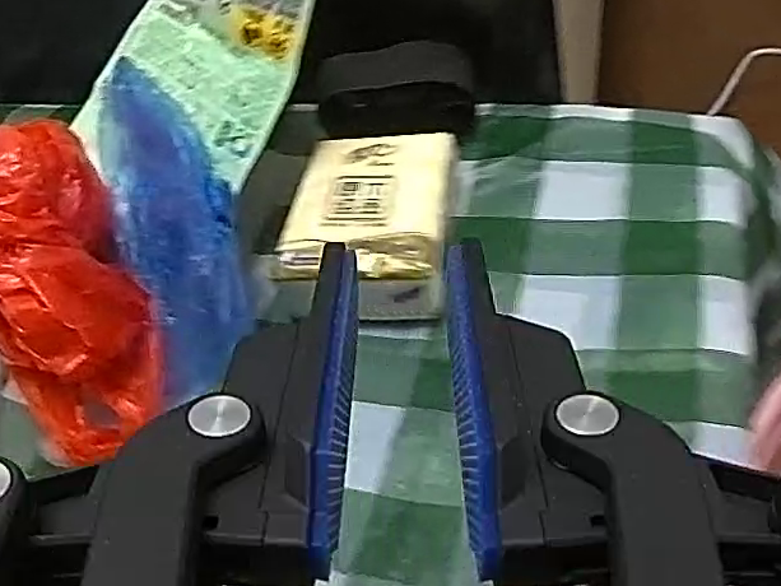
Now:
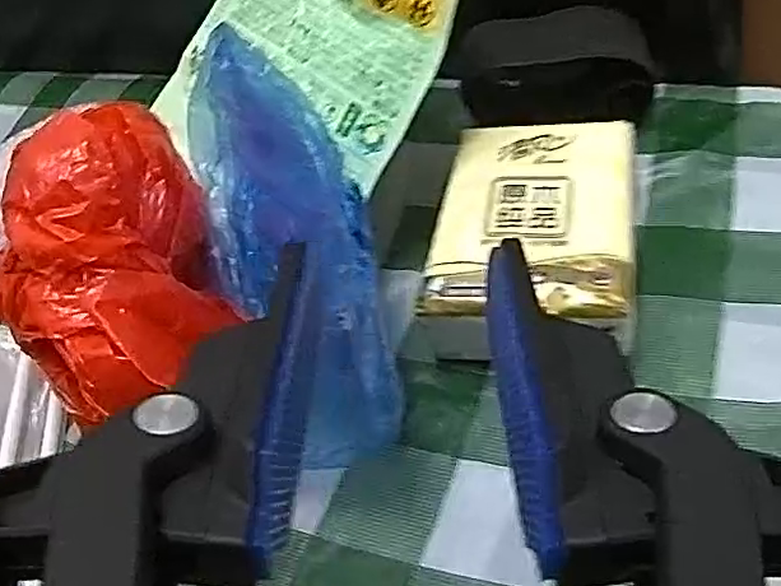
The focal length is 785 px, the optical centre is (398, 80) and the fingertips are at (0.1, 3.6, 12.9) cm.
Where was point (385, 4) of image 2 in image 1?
[251, 41]
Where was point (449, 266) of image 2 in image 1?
[295, 244]
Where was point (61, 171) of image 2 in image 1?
[0, 169]
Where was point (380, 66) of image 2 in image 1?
[247, 91]
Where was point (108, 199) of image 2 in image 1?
[36, 191]
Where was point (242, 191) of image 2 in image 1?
[139, 189]
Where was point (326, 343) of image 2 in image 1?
[199, 303]
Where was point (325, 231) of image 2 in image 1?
[202, 218]
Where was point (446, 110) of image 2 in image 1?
[306, 127]
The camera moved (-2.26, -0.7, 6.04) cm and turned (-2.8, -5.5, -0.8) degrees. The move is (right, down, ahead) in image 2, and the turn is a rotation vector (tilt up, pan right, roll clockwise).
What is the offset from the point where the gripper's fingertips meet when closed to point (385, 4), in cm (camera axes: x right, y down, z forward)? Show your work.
Same point in image 1: (251, 41)
Lens distortion: small
Without the rotation = (251, 41) rotated by (2.8, 5.5, 0.8) degrees = (328, 2)
Disparity in x = 328 - 385 = -57 px
Pixels from centre = 328 - 398 = -70 px
Depth = (focal length * move right - pixels from centre * move ahead) / disparity = (785 * (-2.26) - (-70) * 6.04) / (-57) = (-1774.1 - (-422.8)) / (-57) = -1351.3 / (-57) = 23.7 cm
Right of the camera = (x - centre x) * depth / focal length = (385 - 398) * 23.7 / 785 = -0.4 cm
Down from the camera = (y - centre y) * depth / focal length = (4 - 80) * 23.7 / 785 = -2.3 cm
From the fingertips = (right, down, depth) - fingertips = (-0.4, -2.3, 23.7) - (0.1, 3.6, 12.9) = (-0.5, -5.9, 10.8) cm
Would the fingertips close on that exact spot? no
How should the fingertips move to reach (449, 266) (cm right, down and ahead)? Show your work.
Same point in image 1: (295, 244)
Lens distortion: small
Without the rotation = (295, 244) rotated by (2.8, 5.5, 0.8) degrees = (370, 202)
Disparity in x = 370 - 449 = -79 px
Pixels from centre = 370 - 398 = -28 px
Depth = (focal length * move right - pixels from centre * move ahead) / disparity = (785 * (-2.26) - (-28) * 6.04) / (-79) = (-1774.1 - (-169.12)) / (-79) = -1604.98 / (-79) = 20.3 cm
Right of the camera = (x - centre x) * depth / focal length = (449 - 398) * 20.3 / 785 = 1.3 cm
Down from the camera = (y - centre y) * depth / focal length = (266 - 80) * 20.3 / 785 = 4.8 cm
From the fingertips = (right, down, depth) - fingertips = (1.3, 4.8, 20.3) - (0.1, 3.6, 12.9) = (1.2, 1.2, 7.4) cm
Would the fingertips close on that exact spot? no
